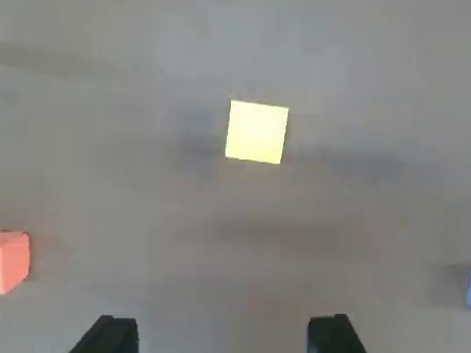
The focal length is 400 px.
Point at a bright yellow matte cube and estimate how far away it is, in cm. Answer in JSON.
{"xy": [258, 125], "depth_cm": 42.4}
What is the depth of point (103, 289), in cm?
53.8
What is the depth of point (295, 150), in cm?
48.9
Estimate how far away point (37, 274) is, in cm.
53.6
